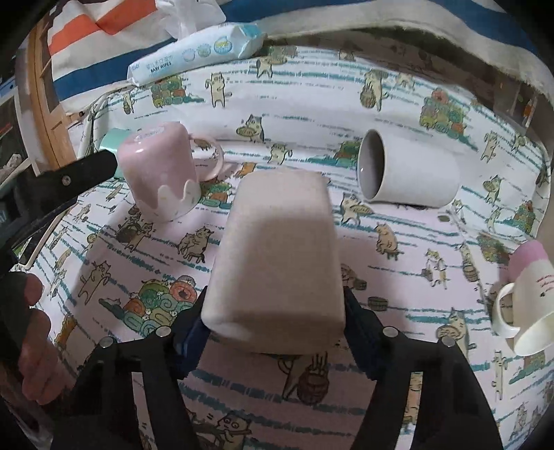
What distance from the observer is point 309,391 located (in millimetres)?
101

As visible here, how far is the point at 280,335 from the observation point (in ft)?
0.283

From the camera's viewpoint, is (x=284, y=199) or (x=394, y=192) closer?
(x=284, y=199)

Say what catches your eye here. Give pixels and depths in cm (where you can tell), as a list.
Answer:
- beige cup [277,256]: 9.3 cm
- grey cup [409,173]: 17.1 cm
- white-and-pink mug [526,305]

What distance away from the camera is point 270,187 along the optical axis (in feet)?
0.407

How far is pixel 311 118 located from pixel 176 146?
160 millimetres

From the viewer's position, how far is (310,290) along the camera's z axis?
82mm

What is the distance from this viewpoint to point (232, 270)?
8.9 cm

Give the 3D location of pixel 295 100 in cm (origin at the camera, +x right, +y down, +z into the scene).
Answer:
(2.2, -16.0, 21.9)

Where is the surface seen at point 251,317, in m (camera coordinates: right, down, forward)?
(-0.010, 0.032, 0.077)

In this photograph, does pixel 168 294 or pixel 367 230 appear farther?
pixel 367 230

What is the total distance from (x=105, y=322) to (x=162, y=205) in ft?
0.425

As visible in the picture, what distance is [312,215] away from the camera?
0.108 meters

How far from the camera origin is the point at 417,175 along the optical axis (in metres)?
0.172

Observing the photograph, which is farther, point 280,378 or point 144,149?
point 144,149

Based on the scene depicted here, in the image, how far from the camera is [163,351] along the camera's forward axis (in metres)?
0.061

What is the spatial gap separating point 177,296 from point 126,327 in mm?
54

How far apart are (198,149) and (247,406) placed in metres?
0.351
